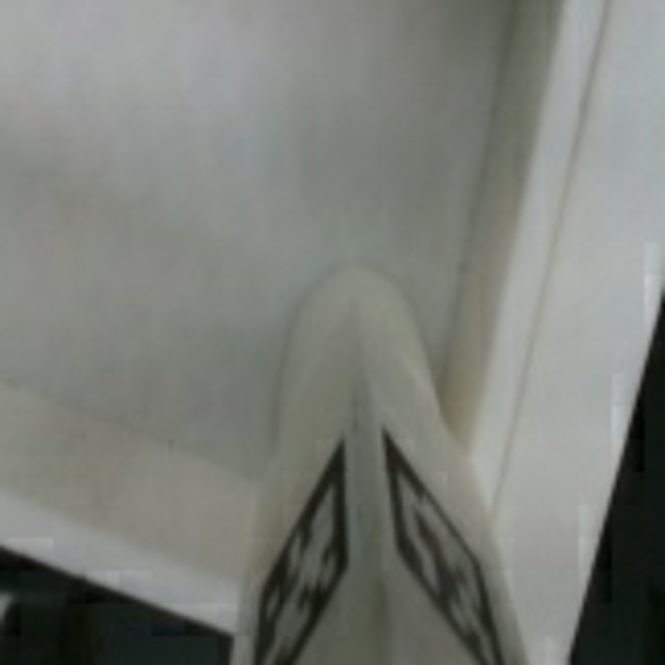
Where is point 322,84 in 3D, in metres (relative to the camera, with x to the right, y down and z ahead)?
(-0.002, -0.030, 0.138)

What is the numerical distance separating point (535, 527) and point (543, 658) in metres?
0.017

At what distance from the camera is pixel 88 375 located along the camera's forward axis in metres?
0.150

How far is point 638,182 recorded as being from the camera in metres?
0.116

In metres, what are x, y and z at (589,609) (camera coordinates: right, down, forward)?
(0.065, 0.039, 0.166)

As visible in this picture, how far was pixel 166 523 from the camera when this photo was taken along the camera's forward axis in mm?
136

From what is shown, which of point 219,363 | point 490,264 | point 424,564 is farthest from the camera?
point 219,363

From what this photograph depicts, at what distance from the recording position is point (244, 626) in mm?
104

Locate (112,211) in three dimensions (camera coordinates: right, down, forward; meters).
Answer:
(-0.049, -0.015, 0.142)

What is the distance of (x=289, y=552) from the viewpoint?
0.326 feet

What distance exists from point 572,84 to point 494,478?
4.4 cm

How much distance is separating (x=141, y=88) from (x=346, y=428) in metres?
0.068

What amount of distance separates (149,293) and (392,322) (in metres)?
0.055

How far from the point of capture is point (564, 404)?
124 mm

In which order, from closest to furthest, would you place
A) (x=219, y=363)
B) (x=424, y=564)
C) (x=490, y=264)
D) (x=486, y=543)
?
(x=424, y=564), (x=486, y=543), (x=490, y=264), (x=219, y=363)

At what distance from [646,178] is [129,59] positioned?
102mm

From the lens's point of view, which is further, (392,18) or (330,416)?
(392,18)

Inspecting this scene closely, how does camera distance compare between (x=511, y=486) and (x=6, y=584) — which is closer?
(x=511, y=486)

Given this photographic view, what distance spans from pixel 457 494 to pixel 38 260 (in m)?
0.096

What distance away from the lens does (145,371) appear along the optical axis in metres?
0.150

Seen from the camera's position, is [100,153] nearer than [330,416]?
No

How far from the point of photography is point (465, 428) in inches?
5.11

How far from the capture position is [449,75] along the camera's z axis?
13.8 cm
